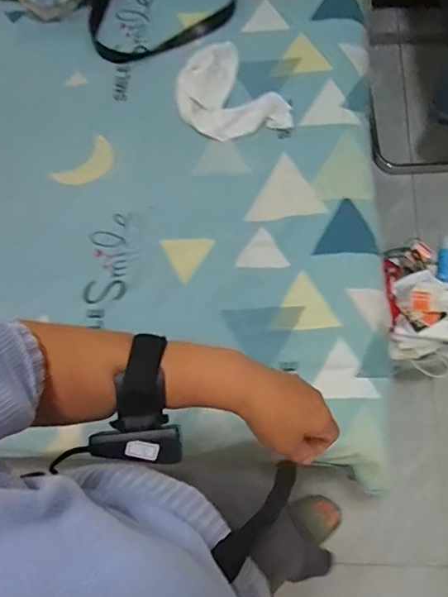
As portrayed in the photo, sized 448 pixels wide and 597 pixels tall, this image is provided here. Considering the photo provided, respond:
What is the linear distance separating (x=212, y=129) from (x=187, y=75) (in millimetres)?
138

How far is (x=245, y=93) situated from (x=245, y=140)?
0.11 m

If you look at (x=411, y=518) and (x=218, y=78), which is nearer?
(x=218, y=78)

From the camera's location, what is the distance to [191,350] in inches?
15.14

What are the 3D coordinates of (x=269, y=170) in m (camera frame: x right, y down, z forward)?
(0.090, -0.252, 0.980)

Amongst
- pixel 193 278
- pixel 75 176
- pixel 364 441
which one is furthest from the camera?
pixel 75 176

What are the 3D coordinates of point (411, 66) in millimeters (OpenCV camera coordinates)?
(635, -783, 1671)

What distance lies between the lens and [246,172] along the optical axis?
974 mm

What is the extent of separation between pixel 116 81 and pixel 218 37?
0.24 meters

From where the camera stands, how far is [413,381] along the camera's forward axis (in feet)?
4.26

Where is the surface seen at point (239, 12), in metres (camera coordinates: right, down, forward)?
(0.034, -0.610, 1.077)

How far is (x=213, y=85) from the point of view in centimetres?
102.6

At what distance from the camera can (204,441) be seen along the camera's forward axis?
0.83m

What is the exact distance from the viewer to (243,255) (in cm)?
90.9

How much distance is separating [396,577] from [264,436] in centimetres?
106.0

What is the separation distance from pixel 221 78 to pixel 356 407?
707mm

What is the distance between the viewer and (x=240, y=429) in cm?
84.1

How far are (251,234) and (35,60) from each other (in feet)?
2.19

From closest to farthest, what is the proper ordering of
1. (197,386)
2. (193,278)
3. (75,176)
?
1. (197,386)
2. (193,278)
3. (75,176)

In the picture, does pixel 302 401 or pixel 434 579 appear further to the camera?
pixel 434 579

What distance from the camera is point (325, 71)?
1023 millimetres

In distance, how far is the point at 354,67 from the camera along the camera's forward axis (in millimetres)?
1009

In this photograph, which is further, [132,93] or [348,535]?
[348,535]
